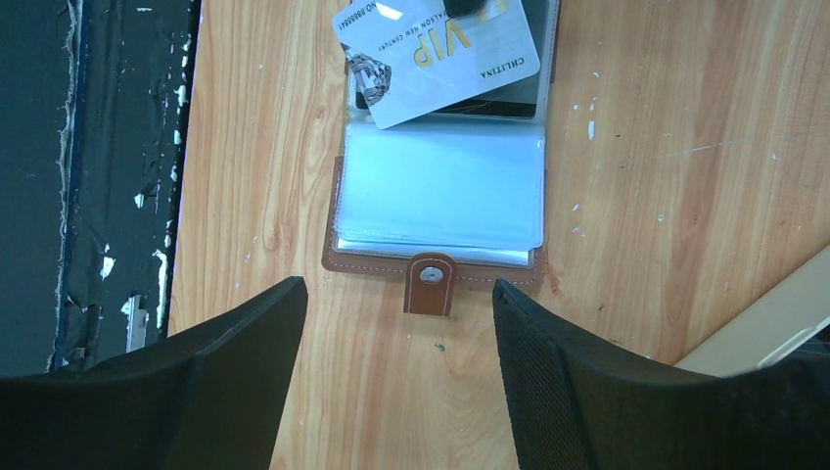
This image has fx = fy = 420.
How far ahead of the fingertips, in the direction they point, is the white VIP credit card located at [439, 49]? Approximately 3.2 in.
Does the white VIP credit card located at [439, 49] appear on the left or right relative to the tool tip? Right.
